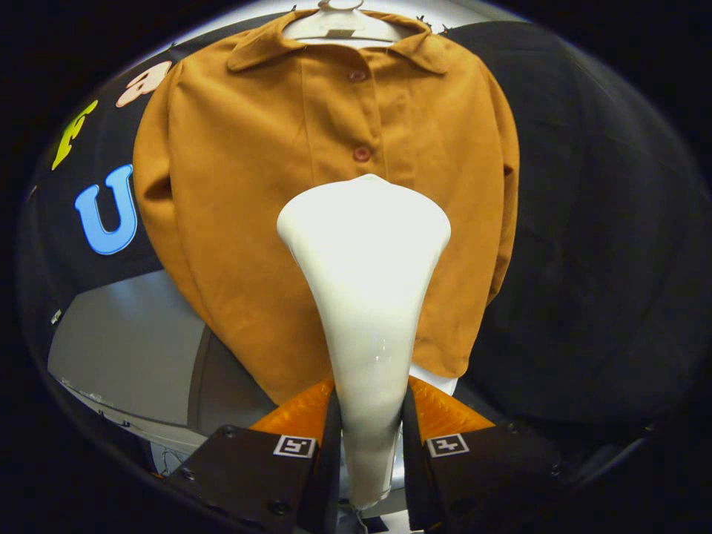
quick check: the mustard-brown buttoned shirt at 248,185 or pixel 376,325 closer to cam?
Pixel 376,325
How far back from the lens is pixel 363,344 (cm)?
10.2 centimeters
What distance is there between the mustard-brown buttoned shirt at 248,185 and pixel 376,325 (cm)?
17.4 centimeters
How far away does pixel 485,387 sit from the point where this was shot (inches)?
31.3 inches
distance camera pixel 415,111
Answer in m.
0.185 meters
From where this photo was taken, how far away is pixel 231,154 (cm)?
17.2 centimeters
